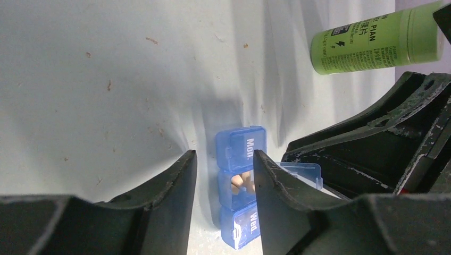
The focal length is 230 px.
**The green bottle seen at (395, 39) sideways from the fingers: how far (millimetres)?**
148 millimetres right

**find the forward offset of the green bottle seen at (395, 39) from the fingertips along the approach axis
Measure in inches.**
4.1 inches

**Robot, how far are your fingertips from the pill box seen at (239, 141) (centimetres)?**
1.6 centimetres

